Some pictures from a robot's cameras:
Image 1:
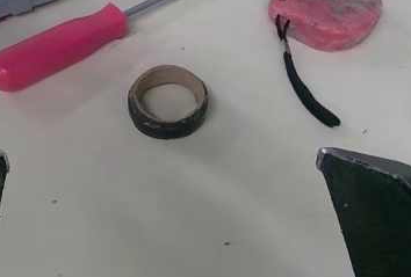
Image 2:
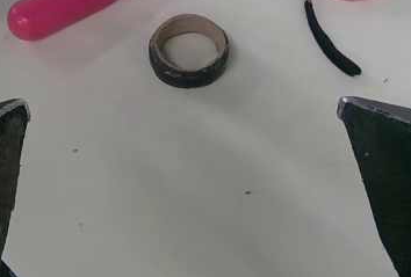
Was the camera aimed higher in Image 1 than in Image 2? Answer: yes
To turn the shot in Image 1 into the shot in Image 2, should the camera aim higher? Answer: no
